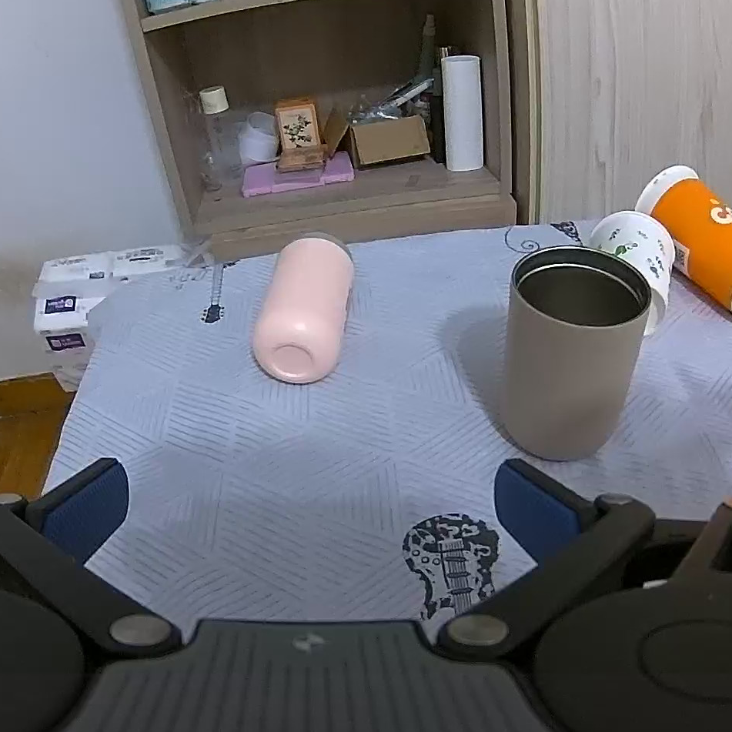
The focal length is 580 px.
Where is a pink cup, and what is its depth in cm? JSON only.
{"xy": [304, 311], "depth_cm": 36.2}
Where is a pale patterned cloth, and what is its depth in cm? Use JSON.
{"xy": [337, 471], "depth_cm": 32.1}
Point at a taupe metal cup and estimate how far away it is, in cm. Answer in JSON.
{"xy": [576, 347], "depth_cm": 24.4}
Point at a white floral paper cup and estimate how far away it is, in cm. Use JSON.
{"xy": [639, 249], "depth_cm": 35.8}
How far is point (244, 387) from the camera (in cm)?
38.8
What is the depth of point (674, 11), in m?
0.551
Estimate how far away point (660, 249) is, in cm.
36.1
